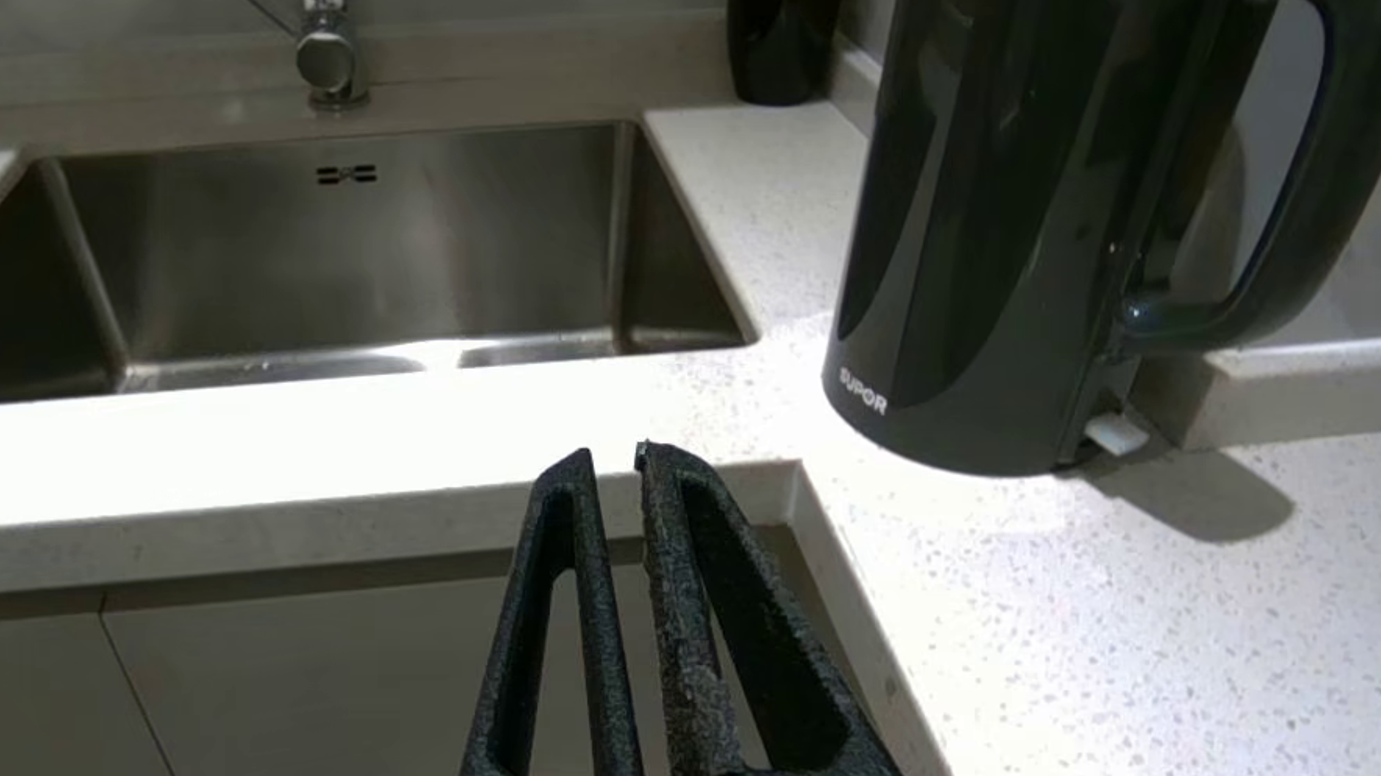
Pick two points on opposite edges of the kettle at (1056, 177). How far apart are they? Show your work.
True size ≈ 16.8 cm
Edges: (872, 141), (1348, 235)
Size in the image = √((1348 − 872)² + (235 − 141)²) = 485 px
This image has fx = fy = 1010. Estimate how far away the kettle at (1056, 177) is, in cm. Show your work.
Distance from the camera = focal length × true size / size in the image = 1010 × 16.8 / 485 = 35.0 cm
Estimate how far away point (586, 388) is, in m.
0.50
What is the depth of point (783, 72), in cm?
77.5
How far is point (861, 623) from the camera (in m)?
0.40
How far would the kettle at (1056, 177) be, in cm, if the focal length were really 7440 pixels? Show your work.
Distance from the camera = focal length × true size / size in the image = 7440 × 16.8 / 485 = 257.7 cm
